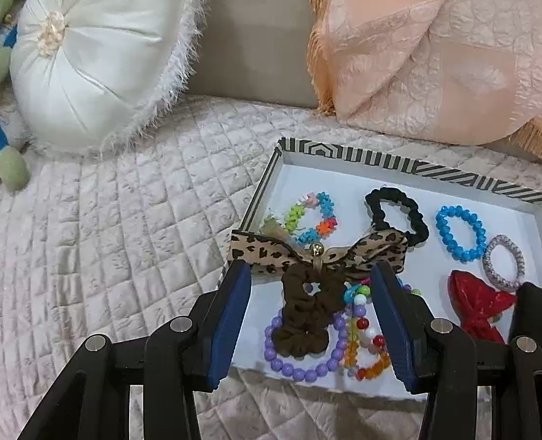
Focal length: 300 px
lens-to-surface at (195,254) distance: 11.2 in
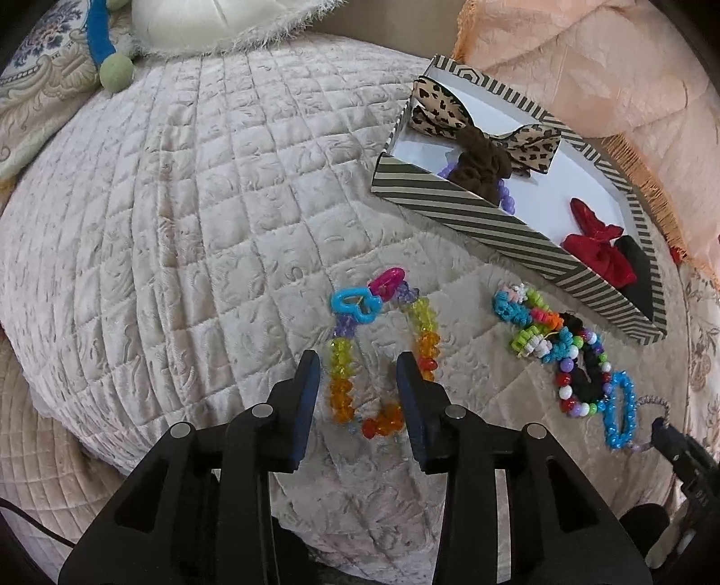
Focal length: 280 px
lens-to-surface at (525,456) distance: 2.3 in
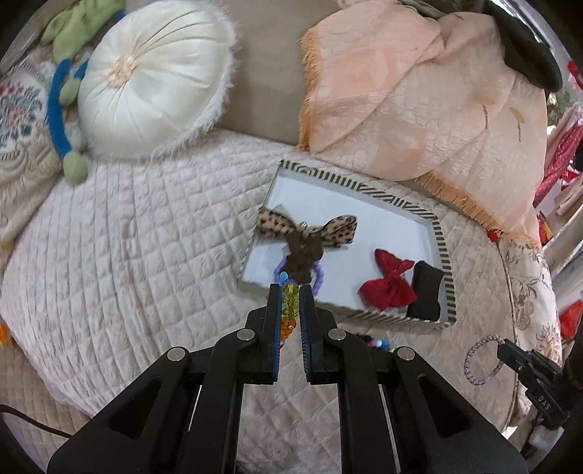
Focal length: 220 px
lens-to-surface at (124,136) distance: 12.0 in
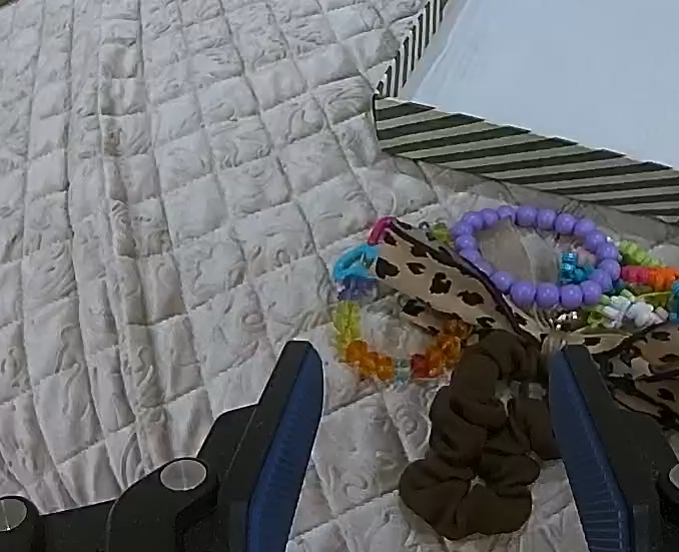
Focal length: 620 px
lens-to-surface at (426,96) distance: 12.3 in
